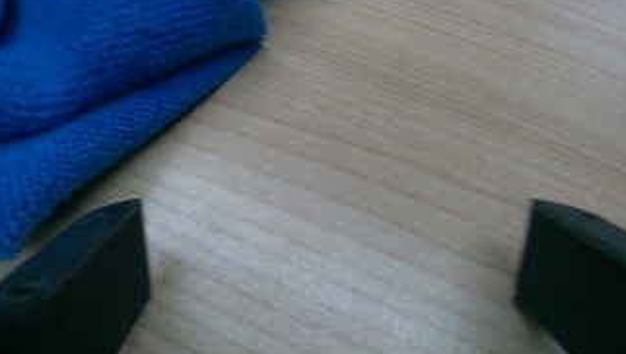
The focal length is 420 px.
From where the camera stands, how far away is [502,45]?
138 mm

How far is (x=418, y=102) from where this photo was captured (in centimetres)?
12.6

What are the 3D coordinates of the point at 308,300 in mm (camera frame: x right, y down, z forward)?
(-1, 29, 98)

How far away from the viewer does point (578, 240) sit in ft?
0.235

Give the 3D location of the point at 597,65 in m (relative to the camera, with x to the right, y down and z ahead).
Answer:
(0.089, -0.035, 0.135)

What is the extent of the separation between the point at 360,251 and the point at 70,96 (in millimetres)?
82

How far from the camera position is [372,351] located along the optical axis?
0.304 ft

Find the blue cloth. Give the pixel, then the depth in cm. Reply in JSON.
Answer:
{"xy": [32, 84], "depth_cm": 10.3}

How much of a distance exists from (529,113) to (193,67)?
0.098 metres

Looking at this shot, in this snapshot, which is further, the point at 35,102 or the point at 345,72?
the point at 345,72

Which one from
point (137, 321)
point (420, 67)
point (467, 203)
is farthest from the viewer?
point (420, 67)

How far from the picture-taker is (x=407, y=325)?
96mm

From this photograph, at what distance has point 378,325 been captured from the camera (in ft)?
0.314

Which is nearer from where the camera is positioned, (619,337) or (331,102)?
(619,337)

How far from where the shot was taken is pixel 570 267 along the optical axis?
0.240ft

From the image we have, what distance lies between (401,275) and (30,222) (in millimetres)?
88

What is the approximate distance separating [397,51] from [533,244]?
0.077m

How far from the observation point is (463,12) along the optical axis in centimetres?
14.5
